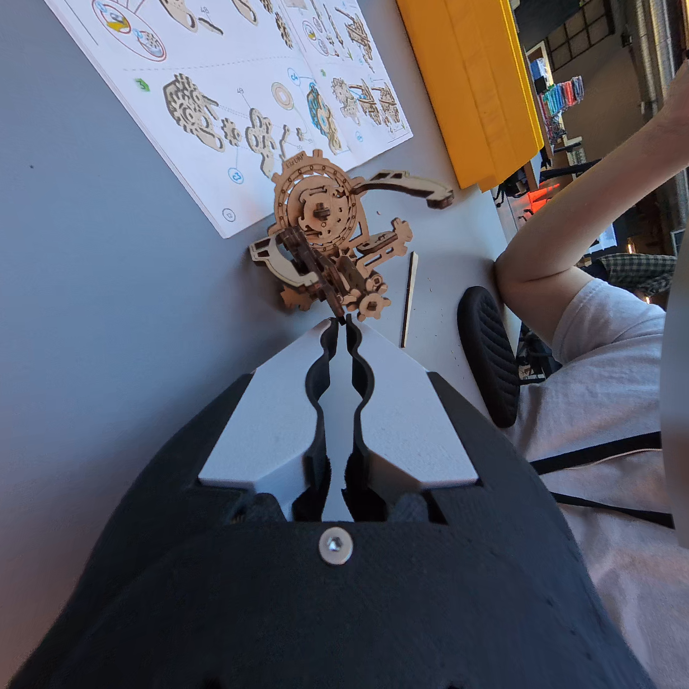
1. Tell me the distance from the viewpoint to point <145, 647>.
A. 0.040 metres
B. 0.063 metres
A
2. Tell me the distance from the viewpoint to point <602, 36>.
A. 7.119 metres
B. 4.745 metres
B
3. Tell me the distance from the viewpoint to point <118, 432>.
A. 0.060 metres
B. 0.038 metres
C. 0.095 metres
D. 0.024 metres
C
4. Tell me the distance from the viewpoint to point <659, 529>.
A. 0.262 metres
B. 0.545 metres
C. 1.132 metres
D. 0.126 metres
A
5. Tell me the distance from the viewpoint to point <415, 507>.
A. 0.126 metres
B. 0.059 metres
B
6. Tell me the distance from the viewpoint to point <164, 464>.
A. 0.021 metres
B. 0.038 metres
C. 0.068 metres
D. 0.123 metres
C
